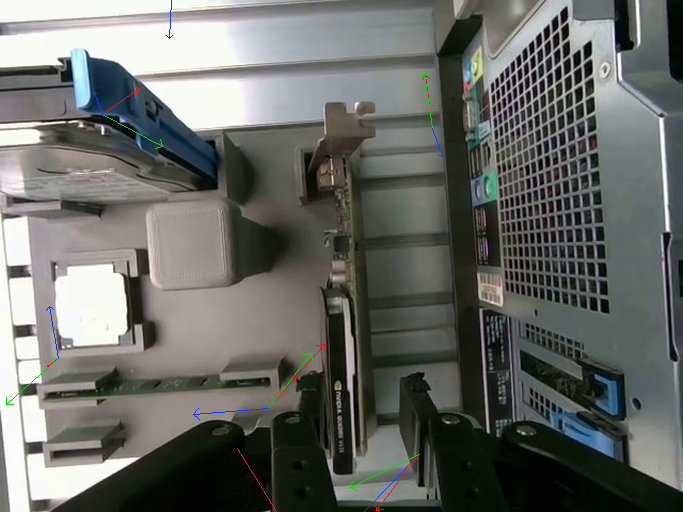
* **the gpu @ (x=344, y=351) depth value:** 20.0 cm
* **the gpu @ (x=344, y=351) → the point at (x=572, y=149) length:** 12.8 cm
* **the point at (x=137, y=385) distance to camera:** 26.1 cm
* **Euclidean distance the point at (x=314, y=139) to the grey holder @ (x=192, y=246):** 16.3 cm
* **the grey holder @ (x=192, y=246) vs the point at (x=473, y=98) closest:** the grey holder @ (x=192, y=246)
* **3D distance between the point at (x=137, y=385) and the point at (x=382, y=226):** 18.6 cm
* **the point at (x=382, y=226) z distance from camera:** 28.1 cm
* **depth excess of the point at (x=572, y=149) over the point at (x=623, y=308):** 2.3 cm
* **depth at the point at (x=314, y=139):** 27.5 cm
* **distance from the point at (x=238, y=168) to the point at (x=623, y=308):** 21.1 cm
